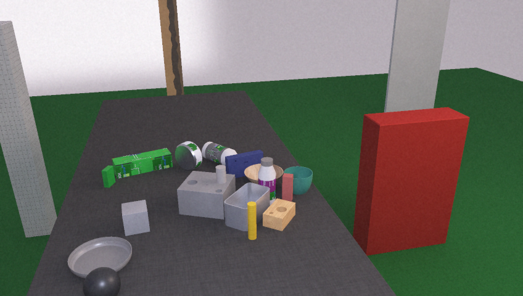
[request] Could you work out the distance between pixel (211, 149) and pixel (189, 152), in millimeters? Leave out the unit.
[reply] 88
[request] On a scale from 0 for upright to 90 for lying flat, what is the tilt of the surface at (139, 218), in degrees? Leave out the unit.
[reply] 0
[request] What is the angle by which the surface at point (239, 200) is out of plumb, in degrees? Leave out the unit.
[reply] 0
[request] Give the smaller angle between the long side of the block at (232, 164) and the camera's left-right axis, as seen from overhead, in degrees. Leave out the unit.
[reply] 26
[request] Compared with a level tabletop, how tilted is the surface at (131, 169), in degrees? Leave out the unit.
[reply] 90
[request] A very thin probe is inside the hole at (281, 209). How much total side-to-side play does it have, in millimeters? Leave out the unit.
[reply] 25
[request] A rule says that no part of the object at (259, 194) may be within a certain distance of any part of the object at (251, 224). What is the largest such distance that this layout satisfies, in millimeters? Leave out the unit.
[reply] 18
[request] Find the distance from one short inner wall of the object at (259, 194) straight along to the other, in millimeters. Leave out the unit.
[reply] 114
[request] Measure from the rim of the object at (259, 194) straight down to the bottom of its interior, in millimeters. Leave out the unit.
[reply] 58
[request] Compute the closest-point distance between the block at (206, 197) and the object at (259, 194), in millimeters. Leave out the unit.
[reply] 11
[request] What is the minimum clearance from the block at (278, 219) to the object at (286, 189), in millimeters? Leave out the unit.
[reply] 46
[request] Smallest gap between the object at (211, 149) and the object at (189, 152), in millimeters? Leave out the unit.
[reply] 42
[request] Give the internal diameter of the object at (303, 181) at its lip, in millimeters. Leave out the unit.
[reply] 74
